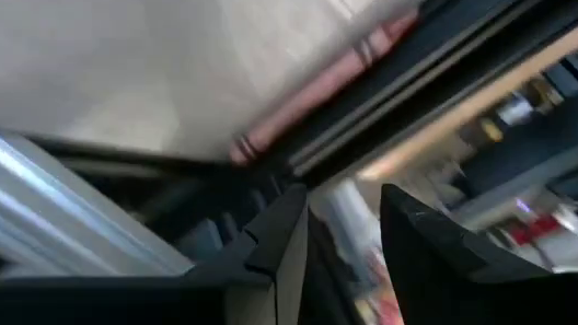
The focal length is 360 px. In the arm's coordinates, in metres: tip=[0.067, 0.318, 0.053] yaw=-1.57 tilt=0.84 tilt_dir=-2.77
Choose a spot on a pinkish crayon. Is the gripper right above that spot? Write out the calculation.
Pinkish crayon: pixel (325, 80)
Going straight down, the gripper lands at: (294, 77)
Gap right in the picture ≈ 0.012 m
Gap up in the picture ≈ -0.005 m
Picture right, in the arm's axes = (cos(yaw), sin(yaw)) = (cos(-1.57), sin(-1.57)) = (0.001, -1.000)
Picture up, in the arm's axes = (-sin(yaw), cos(yaw)) = (1.000, 0.001)
Move = gap right * picture right + gap up * picture up = 0.012 * (0.001, -1.000) + (-0.005) * (1.000, 0.001) = (-0.005, -0.012) m
Goal = tip + move = (0.067, 0.318) + (-0.005, -0.012) = (0.062, 0.306) m
Distance to move = sqrt((-0.005)^2 + (-0.012)^2) = 0.013 m
Lined up (within 0.02 m)? 0.013 < 0.02, so yes
